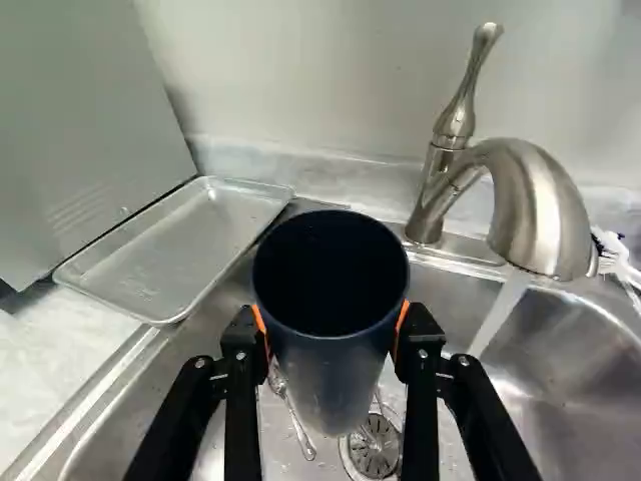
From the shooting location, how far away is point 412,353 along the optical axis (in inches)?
4.79

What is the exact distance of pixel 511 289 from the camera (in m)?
0.161

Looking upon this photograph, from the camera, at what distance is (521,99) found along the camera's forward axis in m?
0.330

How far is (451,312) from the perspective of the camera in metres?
0.401

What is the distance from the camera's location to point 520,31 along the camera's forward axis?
0.940 ft

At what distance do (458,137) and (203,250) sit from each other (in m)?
0.397

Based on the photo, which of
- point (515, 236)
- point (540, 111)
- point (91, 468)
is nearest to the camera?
point (515, 236)

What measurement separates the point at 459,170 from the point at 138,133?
48.6cm

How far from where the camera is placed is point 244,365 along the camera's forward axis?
0.120 metres

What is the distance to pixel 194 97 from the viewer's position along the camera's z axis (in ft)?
1.567

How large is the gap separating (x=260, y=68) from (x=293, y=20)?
9.2cm

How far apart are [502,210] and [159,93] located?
1.763 feet

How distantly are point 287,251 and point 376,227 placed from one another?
0.057m

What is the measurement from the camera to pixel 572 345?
33.7 cm

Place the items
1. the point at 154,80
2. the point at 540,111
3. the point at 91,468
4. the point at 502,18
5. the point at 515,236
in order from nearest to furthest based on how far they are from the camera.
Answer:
1. the point at 515,236
2. the point at 91,468
3. the point at 502,18
4. the point at 540,111
5. the point at 154,80

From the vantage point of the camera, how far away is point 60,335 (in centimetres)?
28.3

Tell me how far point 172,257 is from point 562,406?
65.3cm

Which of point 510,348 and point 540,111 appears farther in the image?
point 510,348

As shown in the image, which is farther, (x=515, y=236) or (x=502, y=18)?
(x=502, y=18)

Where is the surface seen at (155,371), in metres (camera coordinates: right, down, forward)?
(-0.199, 0.139, 0.271)

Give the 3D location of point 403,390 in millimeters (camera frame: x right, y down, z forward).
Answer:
(133, 255, 432)

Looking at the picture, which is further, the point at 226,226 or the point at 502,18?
the point at 226,226

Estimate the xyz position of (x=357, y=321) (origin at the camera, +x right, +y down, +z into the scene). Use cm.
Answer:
(2.2, 5.8, 19.3)
